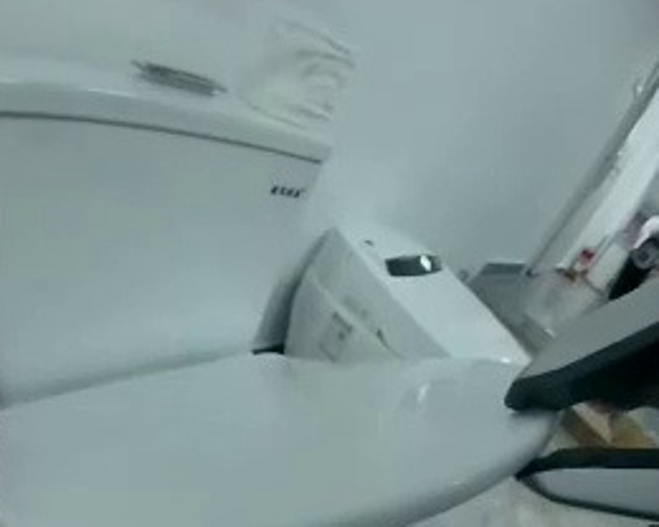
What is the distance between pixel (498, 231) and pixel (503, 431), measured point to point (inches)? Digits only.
76.3
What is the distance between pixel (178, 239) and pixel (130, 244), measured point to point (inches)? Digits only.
1.9
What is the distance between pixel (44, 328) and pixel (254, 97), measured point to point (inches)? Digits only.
12.1
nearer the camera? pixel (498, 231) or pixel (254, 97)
pixel (254, 97)
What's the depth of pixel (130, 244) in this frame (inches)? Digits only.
13.5
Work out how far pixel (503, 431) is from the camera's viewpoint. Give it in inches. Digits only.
5.0
